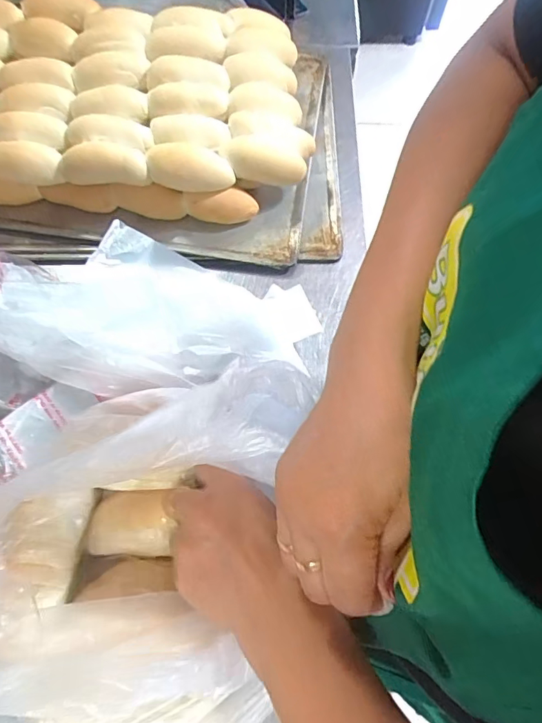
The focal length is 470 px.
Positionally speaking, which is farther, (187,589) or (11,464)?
(11,464)

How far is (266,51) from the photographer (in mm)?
527

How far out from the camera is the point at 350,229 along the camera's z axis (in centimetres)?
52.9

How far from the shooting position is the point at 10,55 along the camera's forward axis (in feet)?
1.777

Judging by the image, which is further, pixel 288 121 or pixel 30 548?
pixel 288 121

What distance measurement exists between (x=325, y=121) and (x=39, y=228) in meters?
0.366

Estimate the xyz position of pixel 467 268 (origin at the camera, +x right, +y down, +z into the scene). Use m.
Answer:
(0.073, -0.035, 0.173)

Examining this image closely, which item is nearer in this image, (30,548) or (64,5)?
(30,548)

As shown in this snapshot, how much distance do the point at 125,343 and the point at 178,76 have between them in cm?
30.5

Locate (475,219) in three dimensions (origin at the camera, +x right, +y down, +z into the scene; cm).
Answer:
(8.0, -5.6, 18.3)

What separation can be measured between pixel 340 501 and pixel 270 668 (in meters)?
0.112

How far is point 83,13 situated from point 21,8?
83 mm

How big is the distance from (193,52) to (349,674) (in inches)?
23.51

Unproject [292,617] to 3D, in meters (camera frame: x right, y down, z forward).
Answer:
(0.011, 0.138, 0.252)

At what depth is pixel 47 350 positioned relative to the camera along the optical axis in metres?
0.435

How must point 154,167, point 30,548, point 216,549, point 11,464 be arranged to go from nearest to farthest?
point 216,549
point 30,548
point 11,464
point 154,167

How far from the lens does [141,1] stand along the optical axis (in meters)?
0.697

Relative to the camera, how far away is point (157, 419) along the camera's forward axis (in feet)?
0.789

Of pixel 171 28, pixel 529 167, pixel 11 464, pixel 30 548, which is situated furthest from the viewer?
pixel 171 28

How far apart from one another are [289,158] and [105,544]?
413mm

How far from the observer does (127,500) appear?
35.4cm

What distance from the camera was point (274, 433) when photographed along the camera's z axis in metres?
0.280

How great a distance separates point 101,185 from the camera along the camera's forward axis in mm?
494
